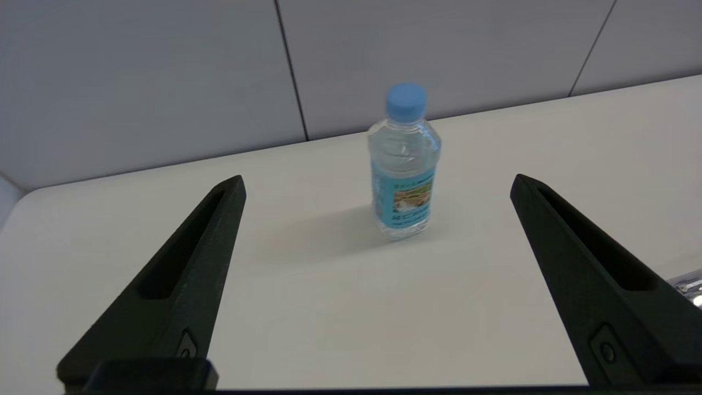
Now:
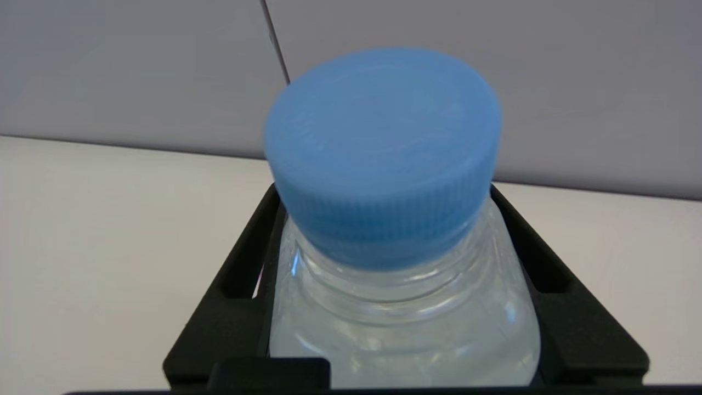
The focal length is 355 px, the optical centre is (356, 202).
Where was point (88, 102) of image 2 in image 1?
[147, 137]
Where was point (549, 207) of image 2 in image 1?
[433, 128]
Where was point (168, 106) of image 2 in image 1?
[213, 125]
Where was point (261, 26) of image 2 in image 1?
[285, 68]
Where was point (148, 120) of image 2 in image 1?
[194, 139]
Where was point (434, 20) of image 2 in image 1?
[369, 53]
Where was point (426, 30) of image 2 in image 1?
[366, 57]
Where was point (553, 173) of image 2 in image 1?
[430, 112]
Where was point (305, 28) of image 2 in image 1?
[309, 65]
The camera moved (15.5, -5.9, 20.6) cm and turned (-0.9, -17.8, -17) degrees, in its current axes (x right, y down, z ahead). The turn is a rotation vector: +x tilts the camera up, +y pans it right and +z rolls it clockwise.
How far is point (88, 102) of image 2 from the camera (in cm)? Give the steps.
Match in image 1: (147, 137)
Lens distortion: small
Corrected for the turn = (147, 137) rotated by (0.9, 17.8, 17) degrees = (299, 102)
Shift in x = 299 - 88 = 211 px
Pixels from centre = 299 - 356 = -57 px
Depth = (focal length * move right - pixels from centre * move ahead) / shift = (355 * 15.5 - (-57) * 20.6) / 211 = (5502.5 - (-1174.2)) / 211 = 6676.7 / 211 = 31.6 cm
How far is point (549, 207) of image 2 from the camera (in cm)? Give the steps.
Match in image 1: (433, 128)
Lens distortion: small
Corrected for the turn = (433, 128) rotated by (0.9, 17.8, 17) degrees = (583, 159)
Shift in y = 159 - 207 = -48 px
Pixels from centre = 159 - 202 = -43 px
Depth = (focal length * move down - pixels from centre * move ahead) / shift = (355 * (-5.9) - (-43) * 20.6) / (-48) = (-2094.5 - (-885.8)) / (-48) = -1208.7 / (-48) = 25.2 cm
